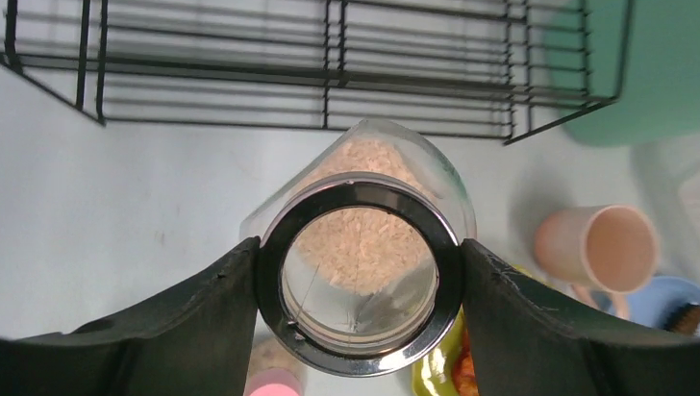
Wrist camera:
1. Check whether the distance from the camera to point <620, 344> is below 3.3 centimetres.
Nope.
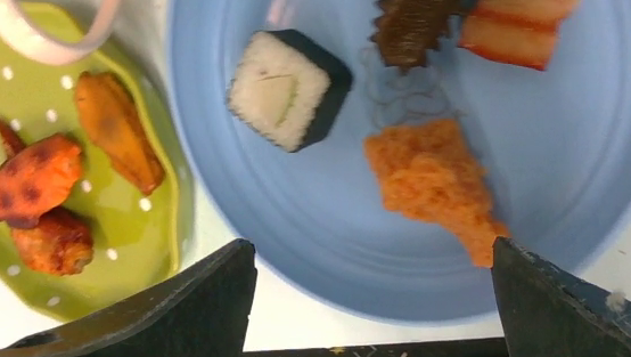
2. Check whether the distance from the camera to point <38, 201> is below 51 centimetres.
Yep.
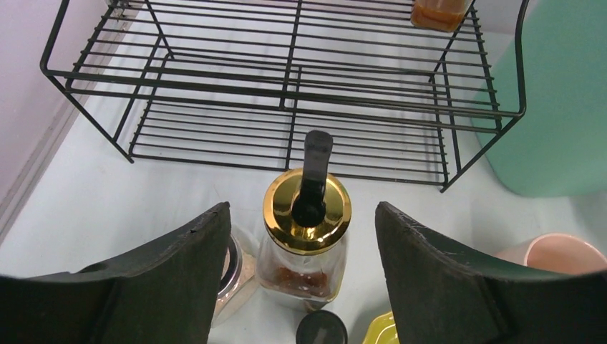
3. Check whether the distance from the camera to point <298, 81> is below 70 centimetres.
Yep.
